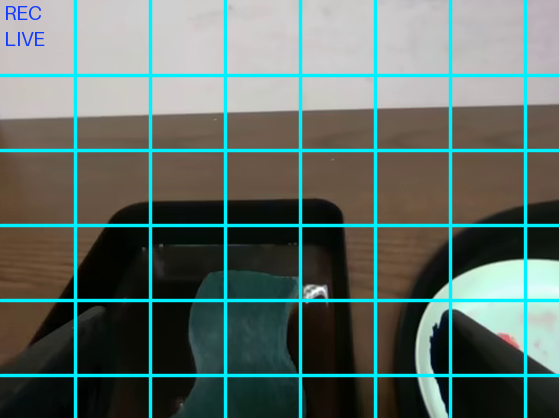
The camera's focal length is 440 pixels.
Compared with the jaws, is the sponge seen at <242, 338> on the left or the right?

Going by the photo, left.

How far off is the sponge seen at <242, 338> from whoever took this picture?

That's 0.258 m.

